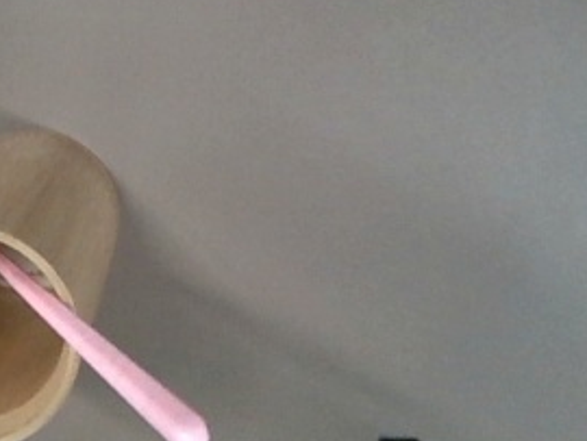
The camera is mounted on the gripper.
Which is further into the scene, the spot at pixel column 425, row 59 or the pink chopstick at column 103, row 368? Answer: spot at pixel column 425, row 59
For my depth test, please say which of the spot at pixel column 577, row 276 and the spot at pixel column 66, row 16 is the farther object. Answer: spot at pixel column 577, row 276
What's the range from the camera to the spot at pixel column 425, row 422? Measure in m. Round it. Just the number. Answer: 0.42
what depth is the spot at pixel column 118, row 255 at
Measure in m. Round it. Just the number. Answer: 0.38
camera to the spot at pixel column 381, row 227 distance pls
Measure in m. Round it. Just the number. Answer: 0.39
